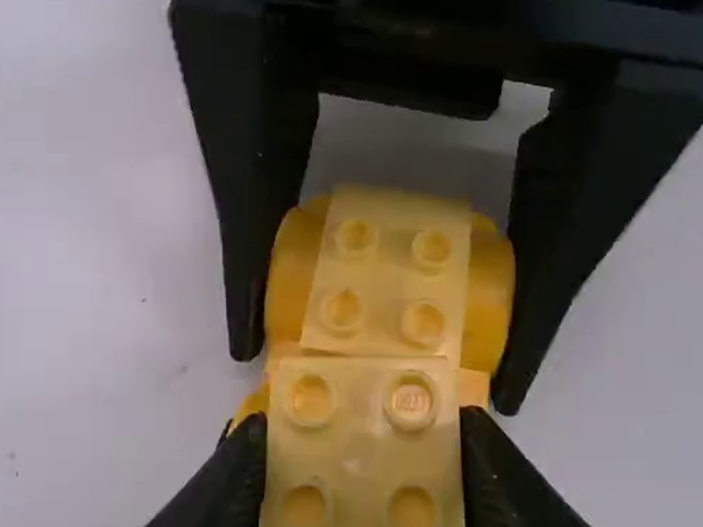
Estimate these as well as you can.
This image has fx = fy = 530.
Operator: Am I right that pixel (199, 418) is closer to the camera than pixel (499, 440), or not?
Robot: nope
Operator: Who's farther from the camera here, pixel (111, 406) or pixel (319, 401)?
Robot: pixel (111, 406)
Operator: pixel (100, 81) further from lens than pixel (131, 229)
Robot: yep
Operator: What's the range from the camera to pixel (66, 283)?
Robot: about 16 cm
